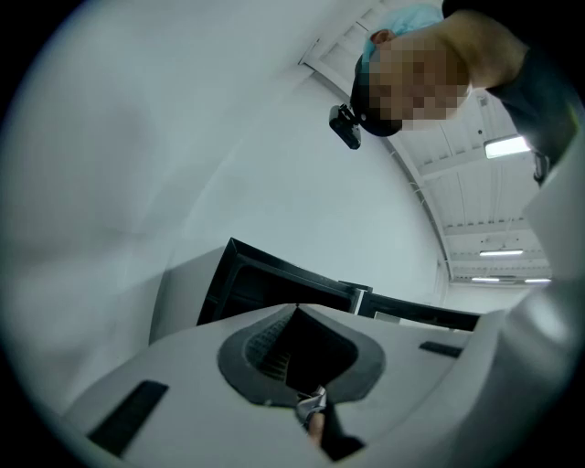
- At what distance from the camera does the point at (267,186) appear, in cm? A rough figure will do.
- About 58 cm
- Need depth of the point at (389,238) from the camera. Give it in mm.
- About 1064 mm
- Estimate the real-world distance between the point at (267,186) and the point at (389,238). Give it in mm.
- About 1098 mm
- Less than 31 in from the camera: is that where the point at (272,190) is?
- Yes
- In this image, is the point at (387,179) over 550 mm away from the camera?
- Yes
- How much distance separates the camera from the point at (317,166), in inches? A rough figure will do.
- About 29 in
